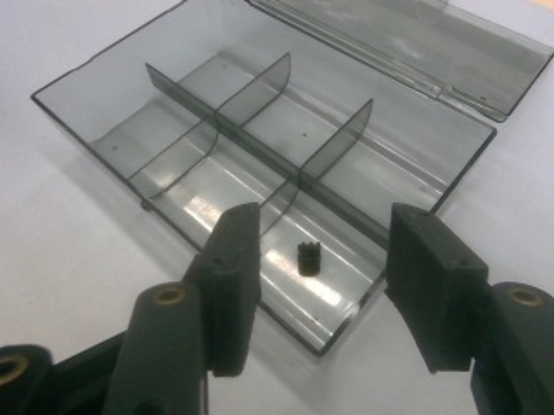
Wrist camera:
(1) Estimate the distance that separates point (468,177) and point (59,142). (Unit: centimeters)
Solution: I get 23.8 cm.
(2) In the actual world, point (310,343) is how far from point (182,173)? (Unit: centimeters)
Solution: 11.2 cm or so.
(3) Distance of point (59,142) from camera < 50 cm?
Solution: yes
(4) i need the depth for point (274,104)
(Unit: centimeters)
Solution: Somewhere near 23.1 cm.
